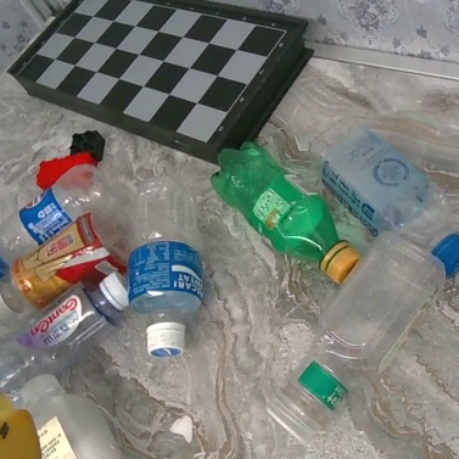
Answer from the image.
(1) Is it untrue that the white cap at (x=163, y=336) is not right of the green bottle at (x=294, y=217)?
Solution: No.
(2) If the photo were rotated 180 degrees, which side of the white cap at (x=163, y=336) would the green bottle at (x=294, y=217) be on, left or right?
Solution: Left.
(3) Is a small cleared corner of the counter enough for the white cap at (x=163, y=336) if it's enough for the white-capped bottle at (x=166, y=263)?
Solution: Yes.
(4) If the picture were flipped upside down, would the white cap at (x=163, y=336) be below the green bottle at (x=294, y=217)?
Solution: No.
